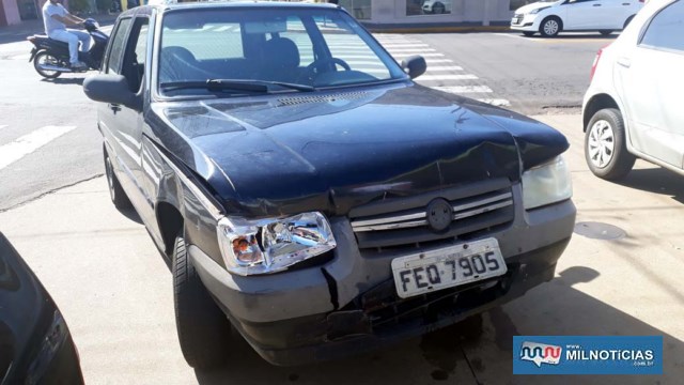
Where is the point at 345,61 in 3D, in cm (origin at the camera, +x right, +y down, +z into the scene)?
(3, -93, 405)

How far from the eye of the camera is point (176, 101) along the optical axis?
3303 mm

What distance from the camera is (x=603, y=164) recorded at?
5.59 metres

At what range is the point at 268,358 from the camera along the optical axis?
2.34m

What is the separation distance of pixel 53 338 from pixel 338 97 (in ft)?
6.85

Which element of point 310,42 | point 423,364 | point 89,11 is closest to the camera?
point 423,364

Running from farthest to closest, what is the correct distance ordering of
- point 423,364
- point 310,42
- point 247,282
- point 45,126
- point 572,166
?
point 45,126 → point 572,166 → point 310,42 → point 423,364 → point 247,282

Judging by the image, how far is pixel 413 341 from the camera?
3.14 m

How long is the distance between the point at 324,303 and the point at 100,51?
42.0 feet

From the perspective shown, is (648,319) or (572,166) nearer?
(648,319)

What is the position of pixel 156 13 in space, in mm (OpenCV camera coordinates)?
(-1254, -1211, 3854)

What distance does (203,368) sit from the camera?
291cm

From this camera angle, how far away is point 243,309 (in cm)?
221

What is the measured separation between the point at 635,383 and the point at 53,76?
1395cm

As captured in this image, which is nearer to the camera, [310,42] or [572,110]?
[310,42]

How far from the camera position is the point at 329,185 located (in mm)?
2254

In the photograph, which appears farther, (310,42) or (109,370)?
(310,42)

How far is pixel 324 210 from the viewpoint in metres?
2.26

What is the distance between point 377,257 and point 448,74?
10730 millimetres

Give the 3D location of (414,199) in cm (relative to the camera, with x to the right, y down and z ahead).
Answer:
(30, 3, 238)

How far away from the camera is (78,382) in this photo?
194 centimetres

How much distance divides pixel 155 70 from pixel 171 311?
1496mm

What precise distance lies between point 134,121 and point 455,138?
2.15m
